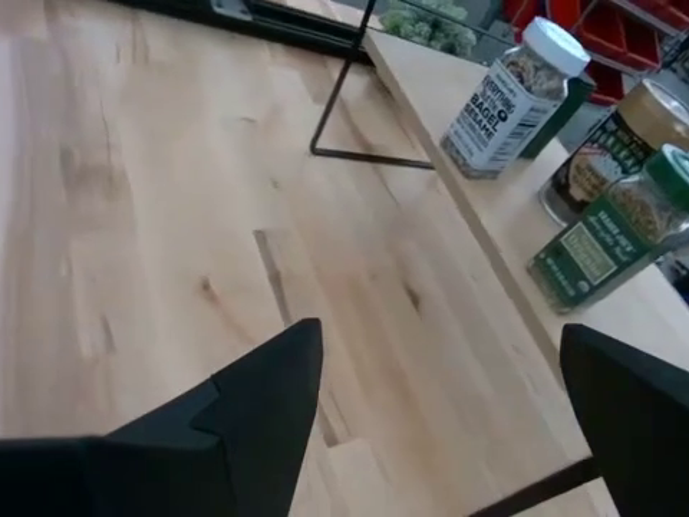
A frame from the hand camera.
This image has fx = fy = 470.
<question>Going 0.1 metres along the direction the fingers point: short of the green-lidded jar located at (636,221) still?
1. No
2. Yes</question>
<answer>2</answer>
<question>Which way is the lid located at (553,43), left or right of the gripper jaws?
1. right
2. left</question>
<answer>1</answer>
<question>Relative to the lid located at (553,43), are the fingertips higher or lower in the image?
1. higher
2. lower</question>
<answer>2</answer>
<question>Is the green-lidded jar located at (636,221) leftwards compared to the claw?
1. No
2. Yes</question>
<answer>1</answer>
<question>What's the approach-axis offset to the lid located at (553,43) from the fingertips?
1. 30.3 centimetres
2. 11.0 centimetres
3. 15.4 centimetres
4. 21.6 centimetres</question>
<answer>4</answer>
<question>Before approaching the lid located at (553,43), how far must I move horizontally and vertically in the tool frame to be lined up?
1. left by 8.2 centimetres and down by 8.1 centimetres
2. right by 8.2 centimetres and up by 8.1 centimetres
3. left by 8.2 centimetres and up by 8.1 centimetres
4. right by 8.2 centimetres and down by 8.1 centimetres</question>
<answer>2</answer>
